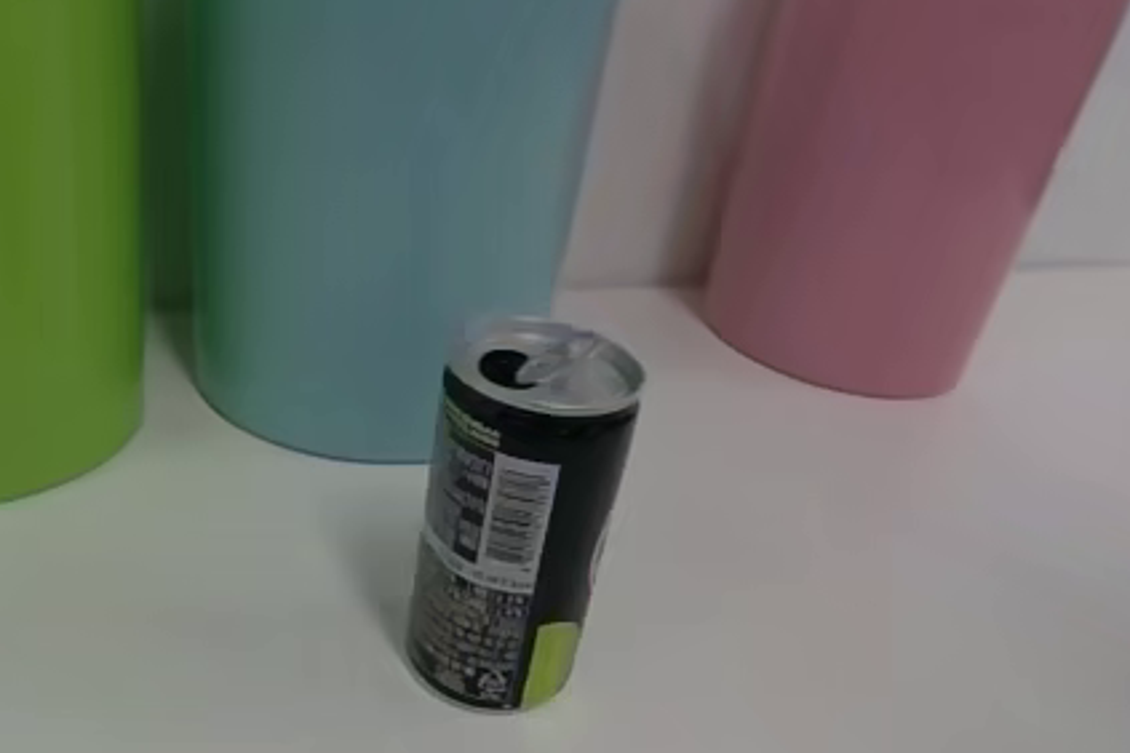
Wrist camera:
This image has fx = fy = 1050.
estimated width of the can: 5 cm
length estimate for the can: 11 cm
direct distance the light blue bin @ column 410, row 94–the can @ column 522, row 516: 15 cm
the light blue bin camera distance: 34 cm
